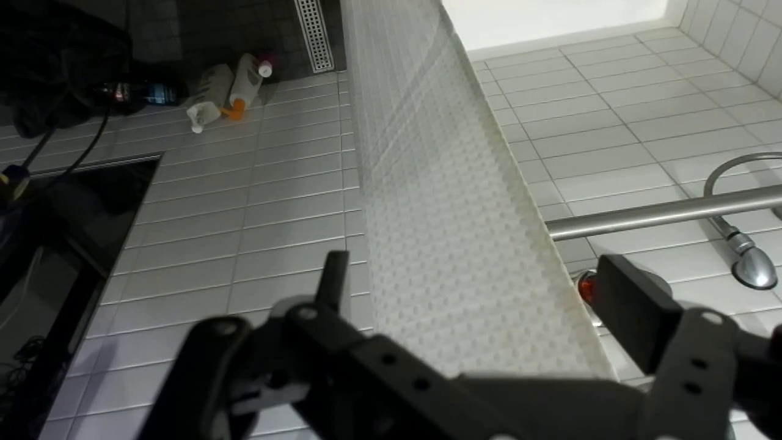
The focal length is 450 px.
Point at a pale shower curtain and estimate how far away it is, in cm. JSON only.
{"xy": [464, 244], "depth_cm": 27.2}
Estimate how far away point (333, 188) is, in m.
1.044
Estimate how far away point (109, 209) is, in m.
1.678
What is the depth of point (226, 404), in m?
0.086
